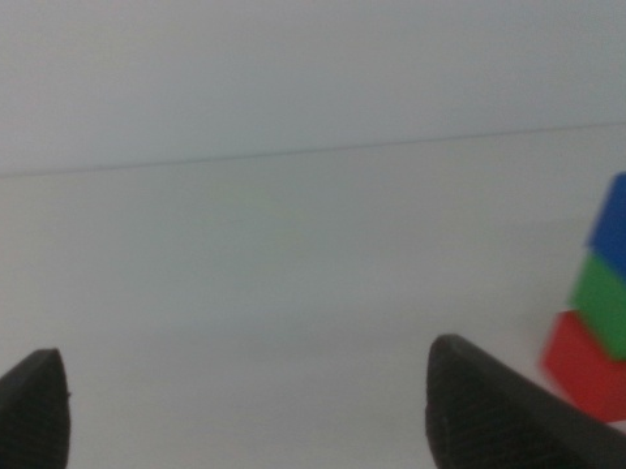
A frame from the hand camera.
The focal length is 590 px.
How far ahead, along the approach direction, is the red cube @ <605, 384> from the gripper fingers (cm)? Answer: 18 cm
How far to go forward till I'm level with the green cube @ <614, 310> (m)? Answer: 0.19 m
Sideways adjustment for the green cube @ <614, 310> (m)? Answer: 0.21 m to the right
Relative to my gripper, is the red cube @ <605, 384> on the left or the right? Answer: Right
